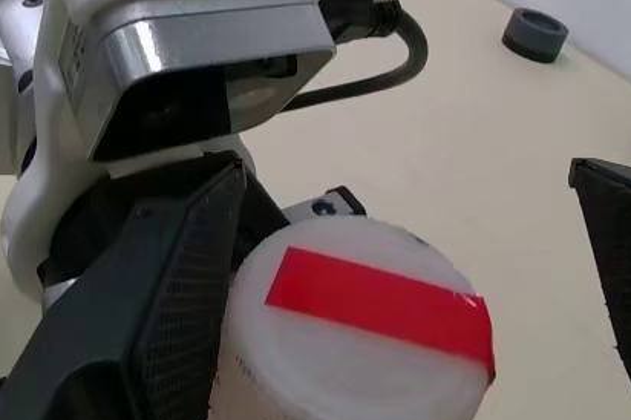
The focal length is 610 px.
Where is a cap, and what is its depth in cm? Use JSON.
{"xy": [356, 342], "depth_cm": 9.3}
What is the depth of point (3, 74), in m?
0.179
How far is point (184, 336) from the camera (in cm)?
7.2
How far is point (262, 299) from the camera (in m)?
0.096
